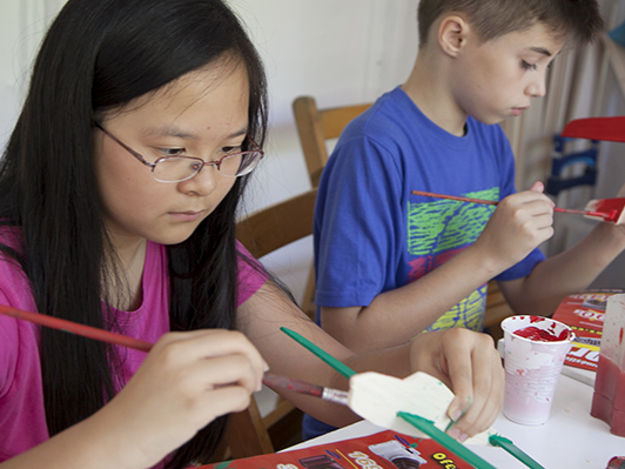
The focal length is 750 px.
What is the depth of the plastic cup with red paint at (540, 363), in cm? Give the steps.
Edges: (536, 316), (536, 425)
Actual span ~ 11.9 cm
Span in the image = 425 - 316 = 109 px
Distance = focal length * actual span / span in the image = 750 * 11.9 / 109 = 81.9 cm
